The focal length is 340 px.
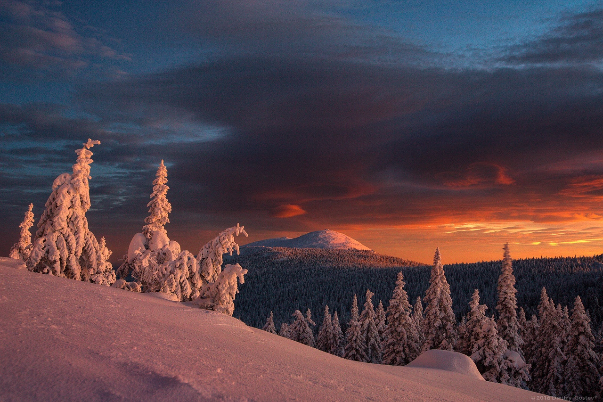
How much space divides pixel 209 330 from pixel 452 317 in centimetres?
3130

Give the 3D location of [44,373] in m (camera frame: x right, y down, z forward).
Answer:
(-3.53, 2.36, 4.72)

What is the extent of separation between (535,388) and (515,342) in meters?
12.5

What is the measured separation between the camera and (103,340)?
658 centimetres

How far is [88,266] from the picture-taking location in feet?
68.3

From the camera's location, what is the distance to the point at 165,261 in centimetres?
2341

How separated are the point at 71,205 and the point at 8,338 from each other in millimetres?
16156

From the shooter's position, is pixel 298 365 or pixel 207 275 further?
pixel 207 275

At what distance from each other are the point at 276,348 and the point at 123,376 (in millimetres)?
5686

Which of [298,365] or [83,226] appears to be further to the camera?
[83,226]

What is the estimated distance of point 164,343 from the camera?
7.20 m

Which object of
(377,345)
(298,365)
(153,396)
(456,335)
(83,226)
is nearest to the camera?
(153,396)

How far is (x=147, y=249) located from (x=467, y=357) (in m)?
20.9

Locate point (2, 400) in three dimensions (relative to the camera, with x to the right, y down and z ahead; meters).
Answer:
(-3.44, 2.30, 3.96)

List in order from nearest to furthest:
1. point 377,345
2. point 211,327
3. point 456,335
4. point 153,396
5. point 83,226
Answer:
point 153,396
point 211,327
point 83,226
point 456,335
point 377,345

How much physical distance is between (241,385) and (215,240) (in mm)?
17884

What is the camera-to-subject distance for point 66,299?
30.8ft

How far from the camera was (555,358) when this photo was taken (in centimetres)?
3903

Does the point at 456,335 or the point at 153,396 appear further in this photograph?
the point at 456,335

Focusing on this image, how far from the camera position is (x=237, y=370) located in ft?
20.4

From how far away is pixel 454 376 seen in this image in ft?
42.9

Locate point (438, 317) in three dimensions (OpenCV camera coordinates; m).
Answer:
(13.74, 11.64, 34.41)

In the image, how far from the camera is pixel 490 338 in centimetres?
2969
